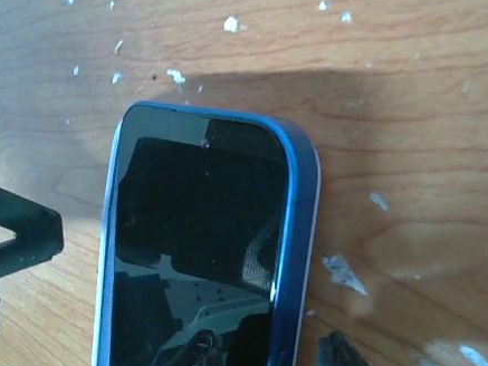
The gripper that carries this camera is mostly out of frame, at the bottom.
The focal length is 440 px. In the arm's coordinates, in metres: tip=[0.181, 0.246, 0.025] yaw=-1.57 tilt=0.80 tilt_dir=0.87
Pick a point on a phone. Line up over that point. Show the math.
Phone: at (214, 190)
Where the gripper would land: (277, 346)
Offset right in the picture ≈ -0.016 m
Offset up in the picture ≈ 0.035 m
Picture right, in the arm's axes = (cos(yaw), sin(yaw)) = (cos(-1.57), sin(-1.57)) = (0.001, -1.000)
Picture up, in the arm's axes = (-sin(yaw), cos(yaw)) = (1.000, 0.001)
Move = offset right × picture right + offset up × picture up = -0.016 × (0.001, -1.000) + 0.035 × (1.000, 0.001) = (0.035, 0.016) m
Goal = tip + move = (0.181, 0.246) + (0.035, 0.016) = (0.216, 0.262) m
Length of the move = √(0.035² + 0.016²) = 0.038 m
Lined up before moving (within 0.02 m)? 0.038 ≥ 0.02, so no
